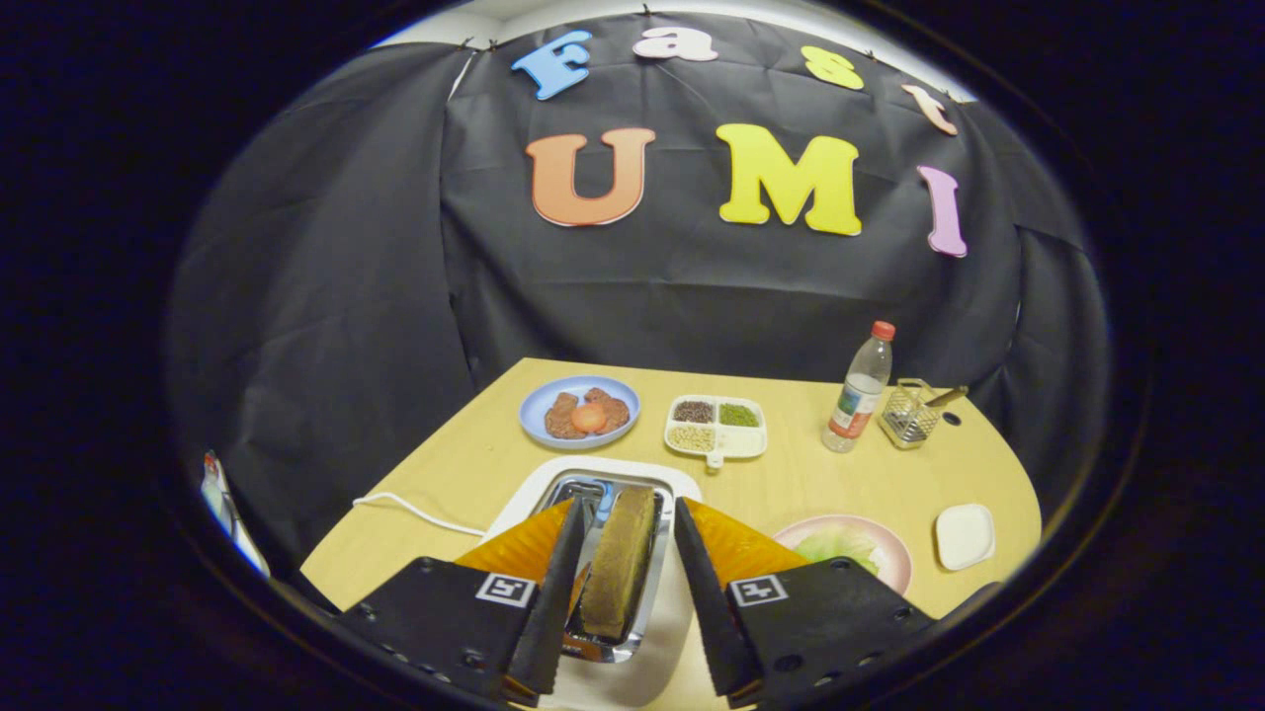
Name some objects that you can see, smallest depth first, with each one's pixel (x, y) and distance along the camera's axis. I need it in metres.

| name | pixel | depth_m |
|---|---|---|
| green lettuce | [841, 539] | 0.242 |
| clear plastic bottle | [869, 372] | 0.357 |
| white divided tray | [729, 441] | 0.447 |
| tomato slice | [590, 417] | 0.486 |
| blue plate | [533, 409] | 0.522 |
| colorful letter | [823, 170] | 0.533 |
| colorful letter | [554, 197] | 0.656 |

